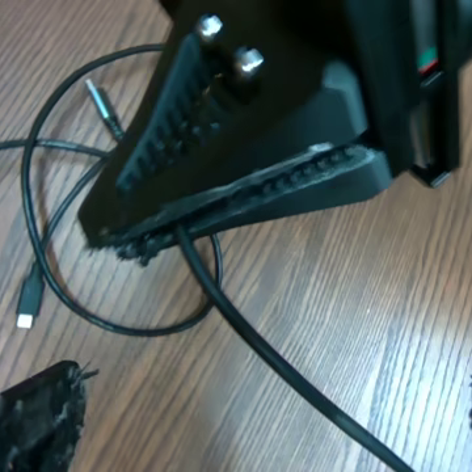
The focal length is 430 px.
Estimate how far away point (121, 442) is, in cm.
27.5
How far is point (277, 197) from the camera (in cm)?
11.1
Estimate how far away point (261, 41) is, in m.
0.099
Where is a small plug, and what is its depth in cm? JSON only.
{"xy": [34, 282], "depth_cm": 27.2}
